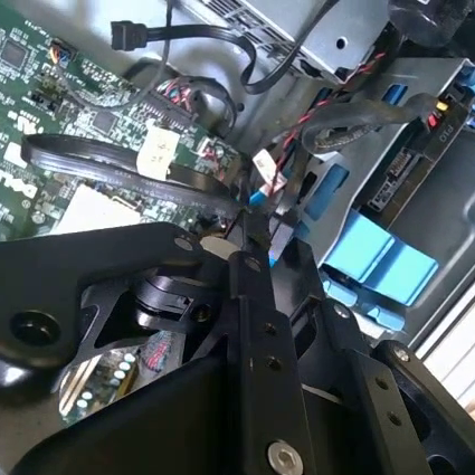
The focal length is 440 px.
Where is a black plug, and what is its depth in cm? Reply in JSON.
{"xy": [130, 36], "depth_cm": 23.4}
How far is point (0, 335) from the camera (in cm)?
6.4
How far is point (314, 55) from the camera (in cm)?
21.2
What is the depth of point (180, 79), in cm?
27.0
